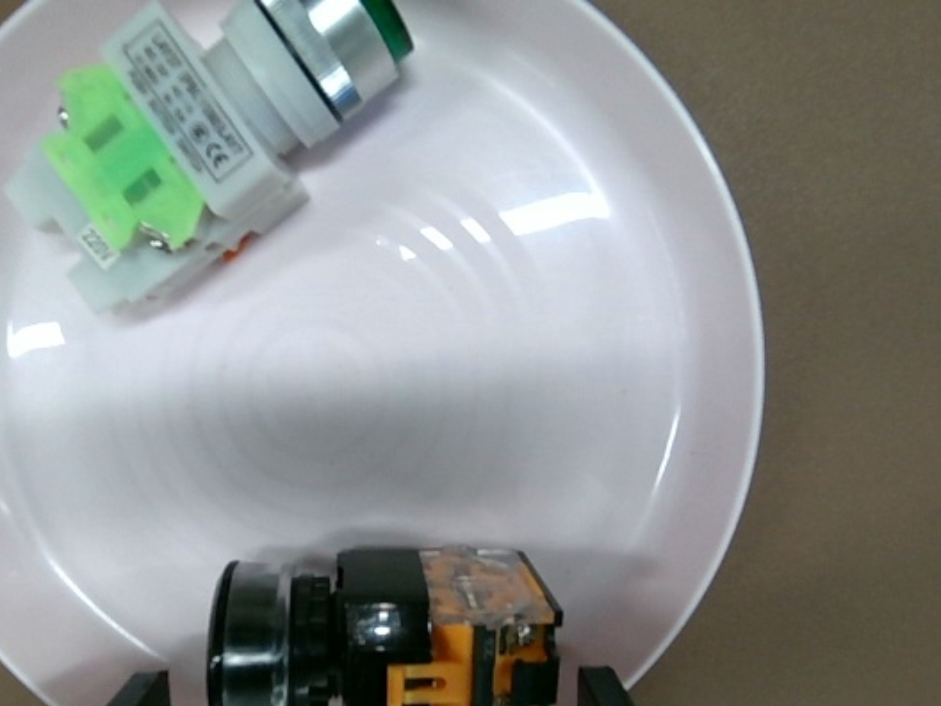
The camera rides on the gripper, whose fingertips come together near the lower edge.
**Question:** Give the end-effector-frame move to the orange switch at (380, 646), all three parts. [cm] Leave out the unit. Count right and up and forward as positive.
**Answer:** (0.3, 2.2, -2.9)

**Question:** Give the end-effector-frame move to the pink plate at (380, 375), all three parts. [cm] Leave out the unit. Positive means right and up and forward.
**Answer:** (0.2, 7.3, 0.3)

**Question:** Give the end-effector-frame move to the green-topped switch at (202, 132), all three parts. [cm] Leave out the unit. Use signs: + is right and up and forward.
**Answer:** (-2.9, 11.8, -2.6)

